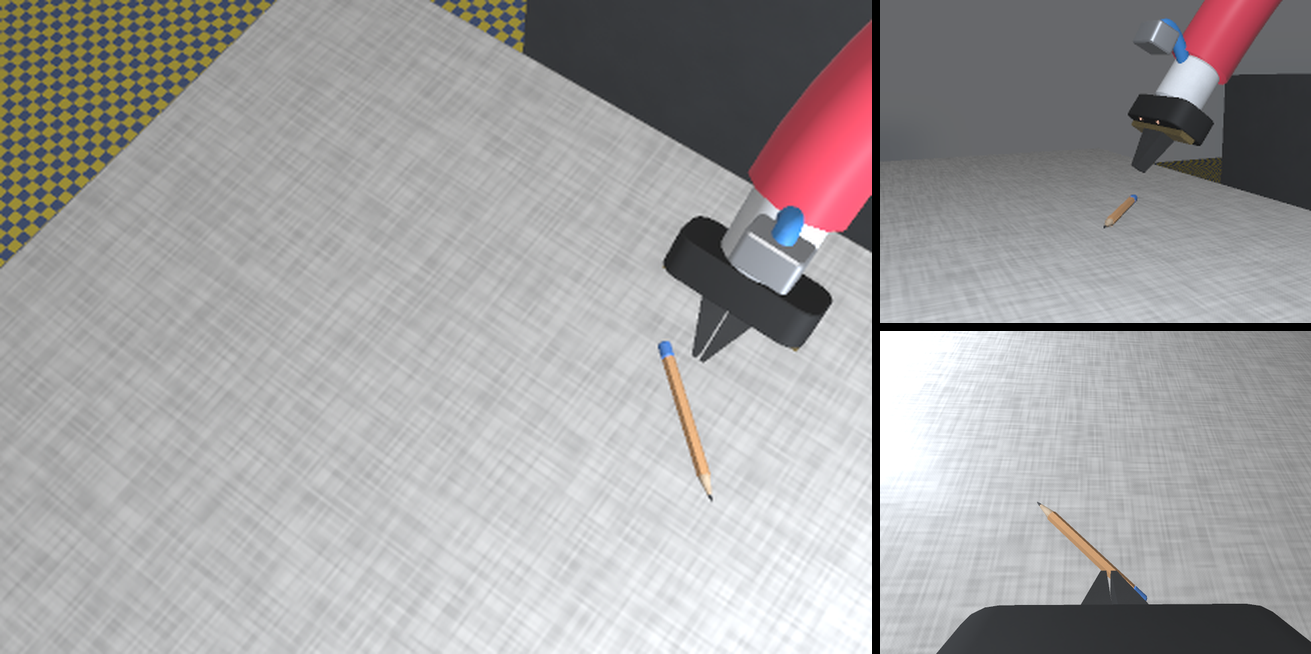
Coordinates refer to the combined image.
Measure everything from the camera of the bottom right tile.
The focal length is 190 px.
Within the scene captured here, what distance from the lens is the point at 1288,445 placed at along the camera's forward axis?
0.221 metres

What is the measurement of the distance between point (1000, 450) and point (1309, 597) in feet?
0.974

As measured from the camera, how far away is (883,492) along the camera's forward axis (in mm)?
170

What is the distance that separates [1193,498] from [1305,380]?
0.292 m

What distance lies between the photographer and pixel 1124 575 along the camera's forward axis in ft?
0.490

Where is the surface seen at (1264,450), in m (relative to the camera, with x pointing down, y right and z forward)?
(-0.048, 0.190, 0.216)

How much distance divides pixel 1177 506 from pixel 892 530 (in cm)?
24.3

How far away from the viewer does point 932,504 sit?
0.167 m

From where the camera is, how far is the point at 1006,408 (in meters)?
0.225

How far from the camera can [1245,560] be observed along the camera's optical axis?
159 mm

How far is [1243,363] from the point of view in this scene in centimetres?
29.4

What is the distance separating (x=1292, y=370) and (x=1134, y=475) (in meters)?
0.327

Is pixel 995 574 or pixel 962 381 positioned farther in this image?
pixel 962 381

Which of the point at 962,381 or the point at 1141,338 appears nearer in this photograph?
the point at 962,381

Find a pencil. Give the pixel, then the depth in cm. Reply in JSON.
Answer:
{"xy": [1084, 545], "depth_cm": 15.0}

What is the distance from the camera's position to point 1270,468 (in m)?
0.204

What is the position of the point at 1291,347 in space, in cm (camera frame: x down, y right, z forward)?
(-24.6, 33.3, 32.4)

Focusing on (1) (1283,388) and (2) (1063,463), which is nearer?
(2) (1063,463)
